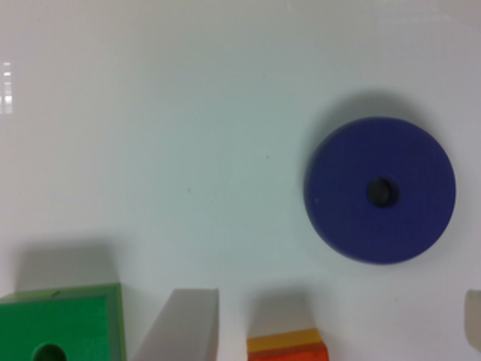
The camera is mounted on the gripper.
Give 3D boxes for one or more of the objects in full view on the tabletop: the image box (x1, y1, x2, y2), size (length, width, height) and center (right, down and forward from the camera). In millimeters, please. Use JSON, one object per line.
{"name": "blue round disc", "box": [305, 117, 455, 265], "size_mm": [75, 74, 17], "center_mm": [73, 5, 249]}

